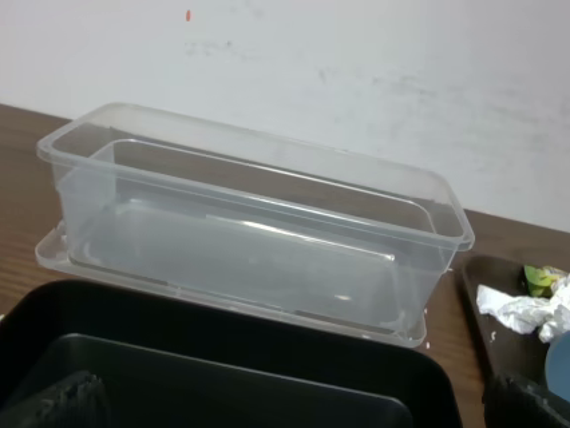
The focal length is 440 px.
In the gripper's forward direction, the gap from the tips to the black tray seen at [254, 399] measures 13.6 centimeters.
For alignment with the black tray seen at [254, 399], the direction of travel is left.
